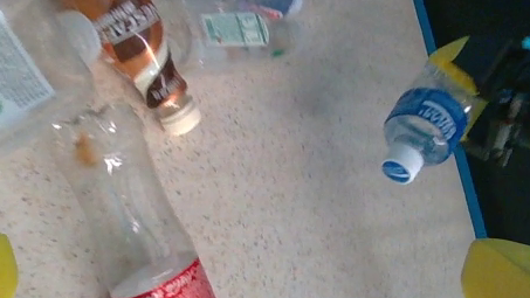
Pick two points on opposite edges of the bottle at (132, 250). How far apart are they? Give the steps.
True span ≈ 5.8 cm
Edge pixels: (99, 265), (184, 229)
Apparent span = √((184 - 99)² + (265 - 229)²) = 92 px
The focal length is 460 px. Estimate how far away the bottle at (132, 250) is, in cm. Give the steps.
Depth = focal length × true span / apparent span = 460 × 5.8 / 92 = 29.0 cm
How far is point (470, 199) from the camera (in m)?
0.764
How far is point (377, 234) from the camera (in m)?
0.539
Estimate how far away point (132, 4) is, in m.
0.324
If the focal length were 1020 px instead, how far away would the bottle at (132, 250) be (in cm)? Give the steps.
Depth = focal length × true span / apparent span = 1020 × 5.8 / 92 = 64.3 cm
